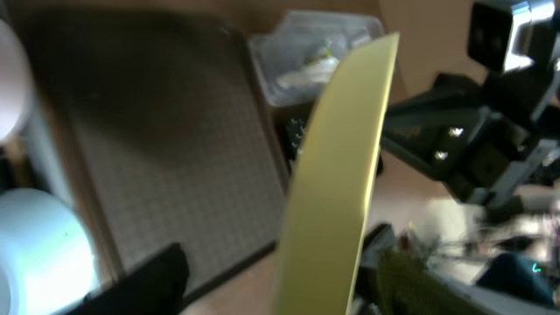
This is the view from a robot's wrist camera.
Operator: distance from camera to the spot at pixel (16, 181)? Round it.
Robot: The z-distance from the camera to the spot at pixel (16, 181) is 29 cm.
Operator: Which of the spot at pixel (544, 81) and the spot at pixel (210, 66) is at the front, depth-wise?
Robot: Comparing how far the spot at pixel (544, 81) and the spot at pixel (210, 66) are from the camera, the nearer is the spot at pixel (544, 81).
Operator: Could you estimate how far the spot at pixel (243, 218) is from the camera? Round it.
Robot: Relative to the camera, the spot at pixel (243, 218) sits at a depth of 46 cm.
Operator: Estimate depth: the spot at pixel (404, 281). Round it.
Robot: The depth of the spot at pixel (404, 281) is 7 cm.
